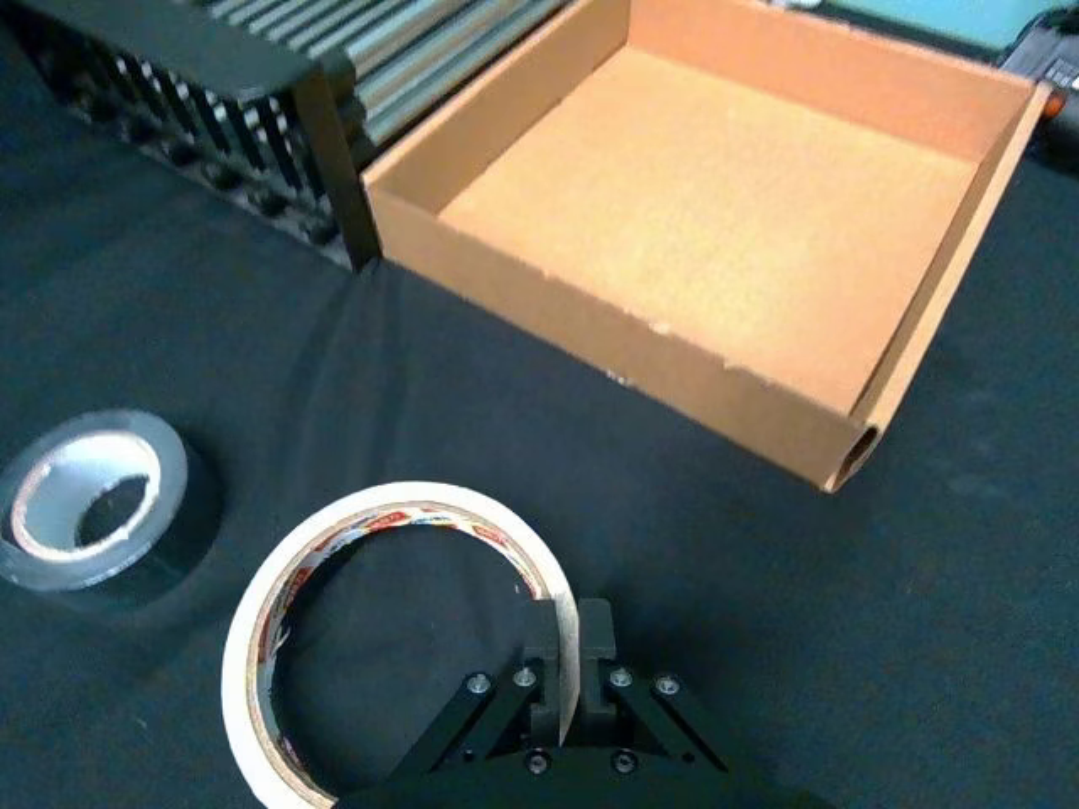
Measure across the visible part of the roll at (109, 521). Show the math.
Real span ≈ 5.9 cm
Endpoints: (109, 412), (109, 605)
Span in the image = 605 − 412 = 193 px
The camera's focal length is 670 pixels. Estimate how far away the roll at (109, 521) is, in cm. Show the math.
Distance from the camera = focal length × real span ÷ span in the image = 670 × 5.9 ÷ 193 = 20.5 cm
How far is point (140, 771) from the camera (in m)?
0.18
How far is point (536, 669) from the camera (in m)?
0.15
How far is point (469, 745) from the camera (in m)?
0.14
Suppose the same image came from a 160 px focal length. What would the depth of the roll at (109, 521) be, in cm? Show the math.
Distance from the camera = focal length × real span ÷ span in the image = 160 × 5.9 ÷ 193 = 4.9 cm
